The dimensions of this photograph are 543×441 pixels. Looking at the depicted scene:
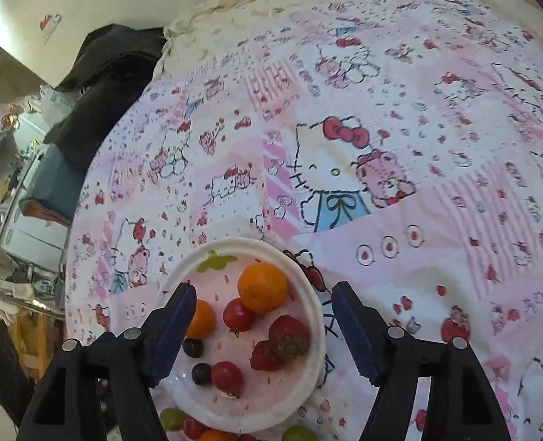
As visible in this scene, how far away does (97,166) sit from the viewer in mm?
403

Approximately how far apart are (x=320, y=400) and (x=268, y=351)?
6.3 centimetres

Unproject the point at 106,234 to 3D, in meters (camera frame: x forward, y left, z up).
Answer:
(0.349, 0.294, -0.024)

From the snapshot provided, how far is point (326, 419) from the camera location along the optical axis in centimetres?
13.6

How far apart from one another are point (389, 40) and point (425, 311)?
15.01 inches

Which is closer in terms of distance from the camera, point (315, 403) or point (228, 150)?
point (315, 403)

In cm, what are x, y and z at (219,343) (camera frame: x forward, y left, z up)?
(22.3, 5.4, -13.0)

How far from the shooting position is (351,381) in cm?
15.0

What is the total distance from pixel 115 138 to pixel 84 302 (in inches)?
14.43

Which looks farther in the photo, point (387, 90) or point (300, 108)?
point (300, 108)

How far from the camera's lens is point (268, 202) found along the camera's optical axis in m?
0.232

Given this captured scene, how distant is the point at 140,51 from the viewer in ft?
2.347

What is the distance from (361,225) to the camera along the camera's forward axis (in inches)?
7.48

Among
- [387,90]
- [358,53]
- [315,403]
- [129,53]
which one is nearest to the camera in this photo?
[315,403]

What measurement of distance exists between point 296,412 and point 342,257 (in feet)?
0.473

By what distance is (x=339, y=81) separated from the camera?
0.879 feet

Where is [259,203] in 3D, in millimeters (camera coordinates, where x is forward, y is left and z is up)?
(251, 13, 18)

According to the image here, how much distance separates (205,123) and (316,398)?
0.406m

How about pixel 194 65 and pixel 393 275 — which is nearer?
pixel 393 275

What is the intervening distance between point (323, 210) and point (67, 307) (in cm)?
50.4

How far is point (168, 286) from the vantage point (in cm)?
25.2

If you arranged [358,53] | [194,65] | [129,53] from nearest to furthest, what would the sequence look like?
[358,53] → [194,65] → [129,53]

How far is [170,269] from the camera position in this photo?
0.881 feet
